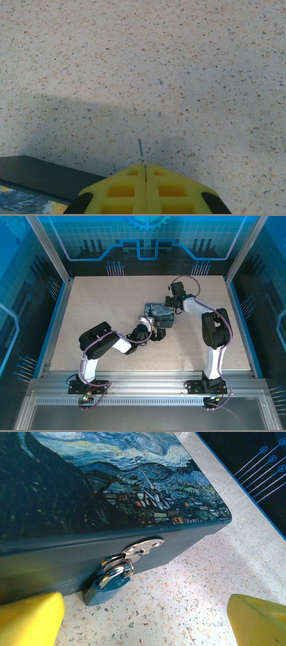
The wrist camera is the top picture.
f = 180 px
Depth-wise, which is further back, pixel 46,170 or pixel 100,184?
pixel 46,170
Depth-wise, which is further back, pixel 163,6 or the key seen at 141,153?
pixel 163,6
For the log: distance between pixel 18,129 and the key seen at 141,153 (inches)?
5.4 inches
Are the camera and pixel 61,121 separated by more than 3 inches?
yes
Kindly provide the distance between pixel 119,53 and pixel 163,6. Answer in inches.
2.8 inches
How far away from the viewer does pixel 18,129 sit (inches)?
7.3 inches
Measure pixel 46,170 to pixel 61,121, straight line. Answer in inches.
2.2 inches
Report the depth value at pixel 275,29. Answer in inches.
6.7 inches
